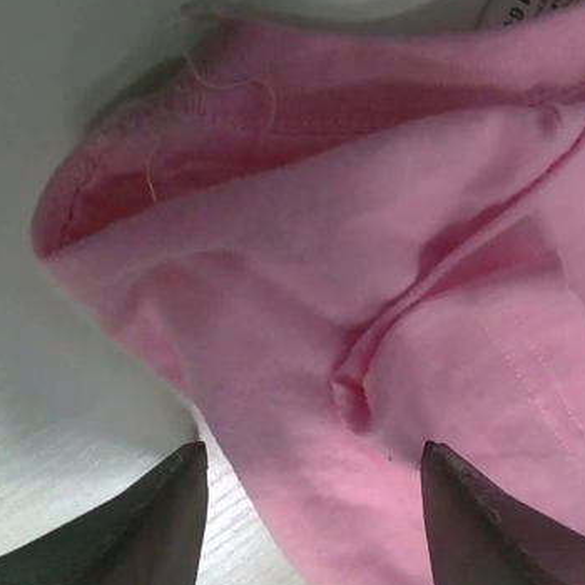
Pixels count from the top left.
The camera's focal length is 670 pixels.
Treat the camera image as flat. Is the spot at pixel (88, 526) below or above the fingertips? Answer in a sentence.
The spot at pixel (88, 526) appears below the fingertips in the camera image.
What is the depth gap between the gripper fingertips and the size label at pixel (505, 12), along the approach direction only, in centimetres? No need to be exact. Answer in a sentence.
Projected onto the approach axis, the distance from the fingertips to the size label at pixel (505, 12) comes to 5cm.
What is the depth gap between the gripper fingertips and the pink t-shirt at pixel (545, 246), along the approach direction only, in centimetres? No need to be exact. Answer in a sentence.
Projected onto the approach axis, the distance from the fingertips to the pink t-shirt at pixel (545, 246) comes to 3cm.
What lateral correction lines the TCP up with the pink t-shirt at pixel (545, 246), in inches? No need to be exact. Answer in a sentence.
The left/right displacement of the pink t-shirt at pixel (545, 246) relative to the tool tip is 2in to the right.
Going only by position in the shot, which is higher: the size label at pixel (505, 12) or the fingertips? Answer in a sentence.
The size label at pixel (505, 12) is higher in the shot.
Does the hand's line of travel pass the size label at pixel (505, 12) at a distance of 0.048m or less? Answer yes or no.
no
